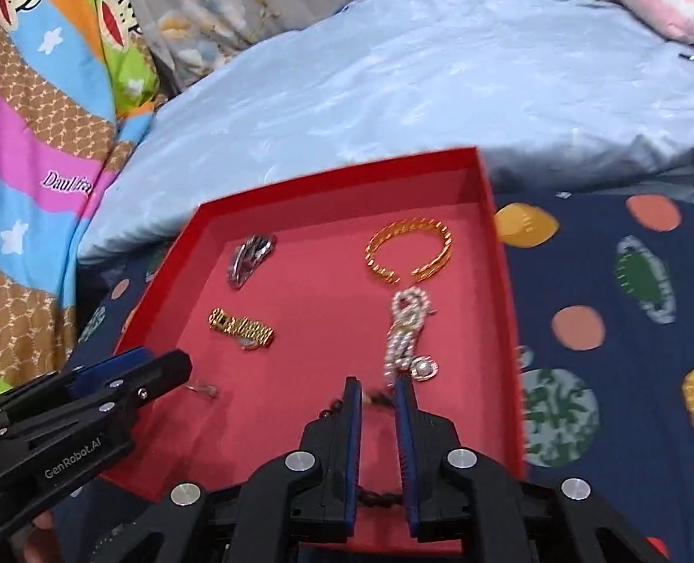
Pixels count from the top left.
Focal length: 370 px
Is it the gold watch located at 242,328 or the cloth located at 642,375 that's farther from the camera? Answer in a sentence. Between the gold watch located at 242,328 and the cloth located at 642,375, the greater distance from the camera belongs to the gold watch.
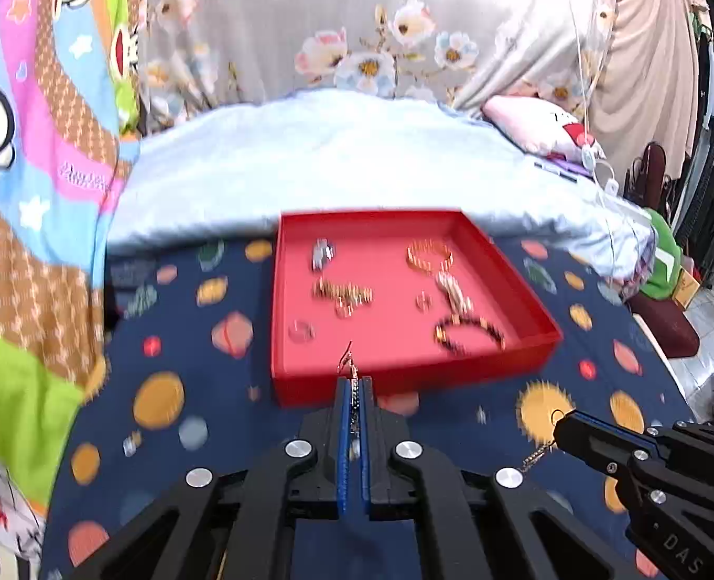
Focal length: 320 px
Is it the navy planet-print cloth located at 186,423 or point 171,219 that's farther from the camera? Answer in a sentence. Between the navy planet-print cloth located at 186,423 and point 171,219, the greater distance from the camera belongs to point 171,219.
